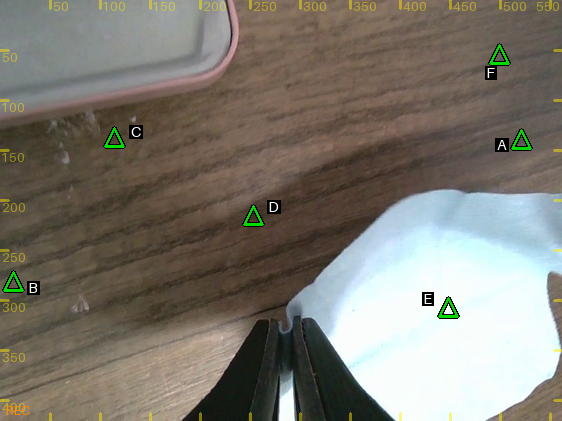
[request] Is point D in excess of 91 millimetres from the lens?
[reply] yes
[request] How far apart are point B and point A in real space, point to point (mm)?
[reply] 200 millimetres or so.
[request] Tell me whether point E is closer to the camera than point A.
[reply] yes
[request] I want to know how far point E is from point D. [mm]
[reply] Somewhere around 80 millimetres.
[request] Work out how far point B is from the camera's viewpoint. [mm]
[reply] It's about 105 millimetres away.
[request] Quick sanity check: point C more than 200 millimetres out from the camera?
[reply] no
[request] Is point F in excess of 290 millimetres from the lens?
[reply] no
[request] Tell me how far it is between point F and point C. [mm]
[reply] Around 153 millimetres.
